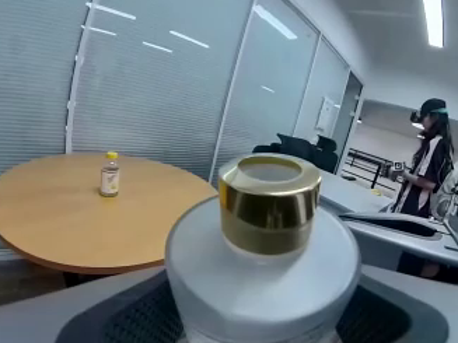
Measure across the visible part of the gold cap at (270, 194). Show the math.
Physical size: about 2.9 cm
Endpoints: (270, 154), (270, 254)
Size in pixels = 254 - 154 = 100 px
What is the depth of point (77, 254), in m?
0.415
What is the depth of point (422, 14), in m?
2.275
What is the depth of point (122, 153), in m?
1.257
